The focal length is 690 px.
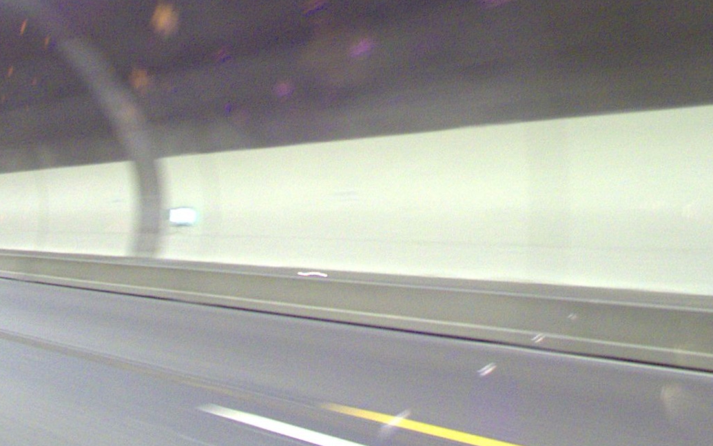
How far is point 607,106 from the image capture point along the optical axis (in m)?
11.9

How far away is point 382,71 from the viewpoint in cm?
1411

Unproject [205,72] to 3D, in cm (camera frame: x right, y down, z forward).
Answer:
(-377, -365, 1694)

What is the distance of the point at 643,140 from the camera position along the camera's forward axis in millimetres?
11741

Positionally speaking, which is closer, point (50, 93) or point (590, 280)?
point (590, 280)

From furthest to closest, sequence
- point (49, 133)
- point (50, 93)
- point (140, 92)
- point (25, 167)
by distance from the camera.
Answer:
point (25, 167) > point (49, 133) > point (50, 93) > point (140, 92)

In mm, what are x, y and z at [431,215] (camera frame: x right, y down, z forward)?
(1577, -160, 14554)

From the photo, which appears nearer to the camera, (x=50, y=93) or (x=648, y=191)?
(x=648, y=191)

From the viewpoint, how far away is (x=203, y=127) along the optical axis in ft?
60.4

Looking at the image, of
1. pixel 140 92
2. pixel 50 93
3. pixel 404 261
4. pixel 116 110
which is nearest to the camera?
pixel 404 261

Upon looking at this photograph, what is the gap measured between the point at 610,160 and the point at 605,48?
1.91 metres

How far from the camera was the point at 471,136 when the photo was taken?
539 inches

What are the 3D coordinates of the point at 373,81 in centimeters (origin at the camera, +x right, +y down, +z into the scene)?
(34, -288, 1438)

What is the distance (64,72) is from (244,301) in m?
13.5

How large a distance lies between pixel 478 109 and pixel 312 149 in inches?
181

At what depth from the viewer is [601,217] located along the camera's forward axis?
12323mm

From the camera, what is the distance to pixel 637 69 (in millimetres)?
11296

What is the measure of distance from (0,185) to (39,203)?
3.17 metres

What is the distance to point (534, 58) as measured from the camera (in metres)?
12.2

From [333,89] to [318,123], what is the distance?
42.8 inches

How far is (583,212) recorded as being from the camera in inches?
494

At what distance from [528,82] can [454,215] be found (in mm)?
3088

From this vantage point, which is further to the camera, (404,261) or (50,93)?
(50,93)
